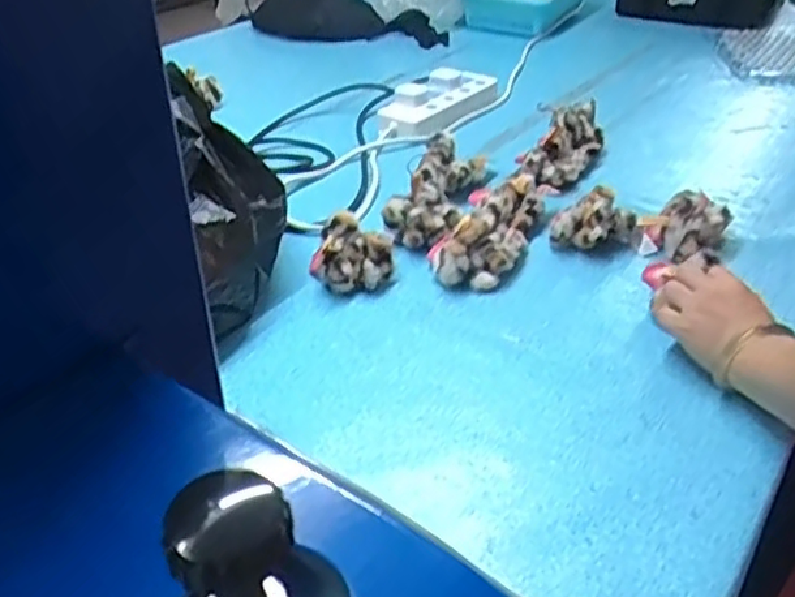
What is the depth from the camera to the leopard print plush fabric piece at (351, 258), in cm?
77.1
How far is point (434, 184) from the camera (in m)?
0.875
